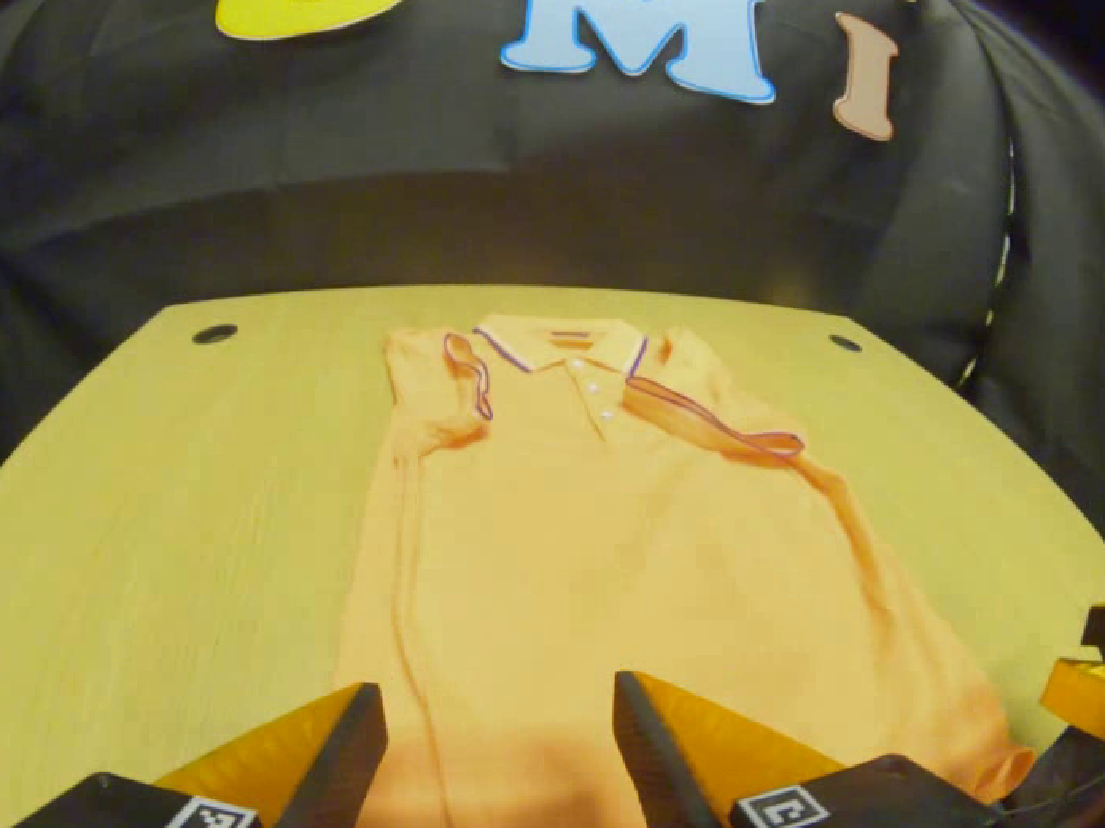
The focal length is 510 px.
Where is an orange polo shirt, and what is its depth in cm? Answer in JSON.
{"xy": [609, 531], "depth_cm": 29.4}
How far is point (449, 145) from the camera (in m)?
0.542
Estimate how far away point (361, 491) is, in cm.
31.8
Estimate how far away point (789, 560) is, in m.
0.268
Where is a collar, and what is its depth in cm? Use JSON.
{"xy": [525, 337], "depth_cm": 51.2}
